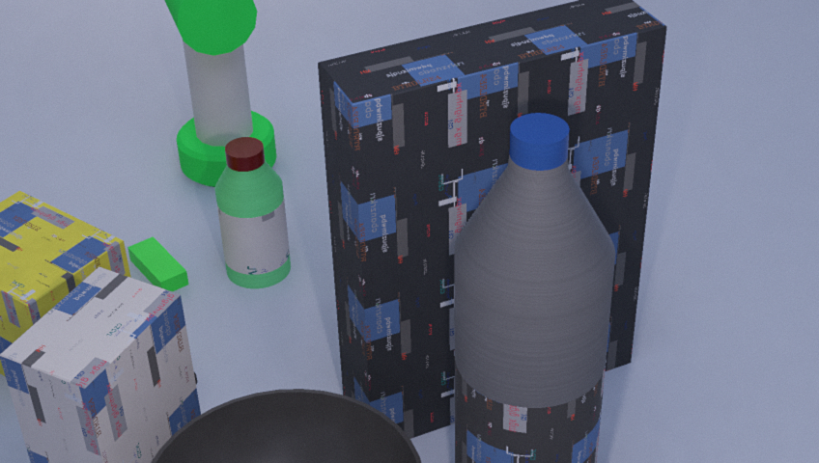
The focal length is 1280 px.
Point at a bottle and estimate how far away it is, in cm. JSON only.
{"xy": [531, 310], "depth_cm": 67.1}
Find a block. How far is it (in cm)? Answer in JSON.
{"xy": [157, 264], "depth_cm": 105.4}
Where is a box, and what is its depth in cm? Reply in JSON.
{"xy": [446, 155], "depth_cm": 77.9}
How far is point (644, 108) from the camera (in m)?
0.83
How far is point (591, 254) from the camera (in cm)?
67.5
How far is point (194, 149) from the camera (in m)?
1.15
